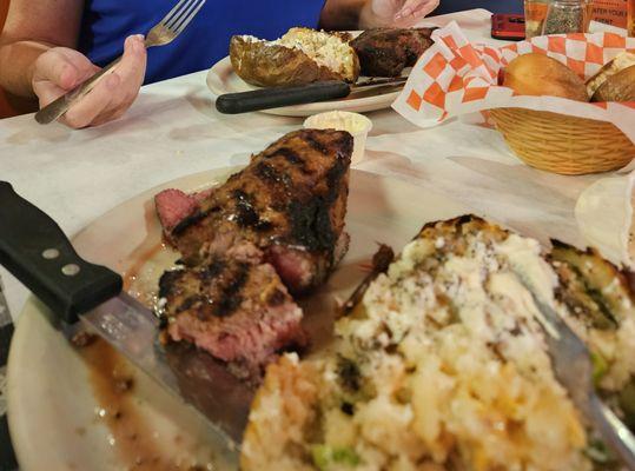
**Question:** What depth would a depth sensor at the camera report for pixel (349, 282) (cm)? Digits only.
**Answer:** 72.2

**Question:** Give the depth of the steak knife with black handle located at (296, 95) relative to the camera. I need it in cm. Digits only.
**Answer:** 93.0

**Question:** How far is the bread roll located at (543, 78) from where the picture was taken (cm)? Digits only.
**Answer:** 83.8

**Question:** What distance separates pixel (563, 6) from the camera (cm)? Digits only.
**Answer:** 108.4

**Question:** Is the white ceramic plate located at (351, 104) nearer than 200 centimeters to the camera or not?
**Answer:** yes

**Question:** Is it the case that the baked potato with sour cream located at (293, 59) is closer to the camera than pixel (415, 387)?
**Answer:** no

